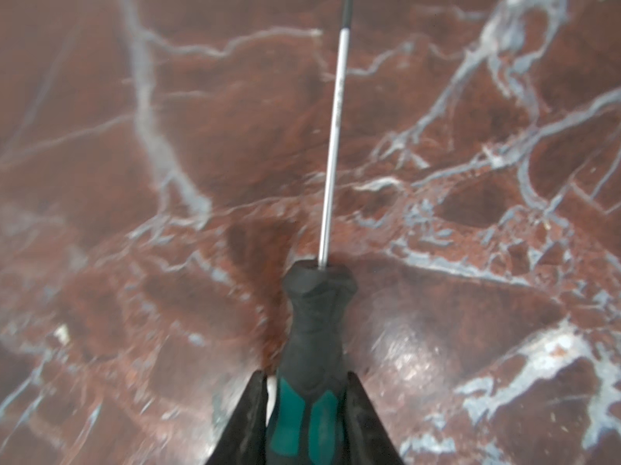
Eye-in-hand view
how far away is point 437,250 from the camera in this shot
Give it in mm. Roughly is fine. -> ~97 millimeters
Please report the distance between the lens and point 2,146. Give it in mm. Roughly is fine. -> ~88 millimeters
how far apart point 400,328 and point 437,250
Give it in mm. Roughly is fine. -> ~31 millimeters
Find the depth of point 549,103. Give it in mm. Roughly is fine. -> ~92 millimeters
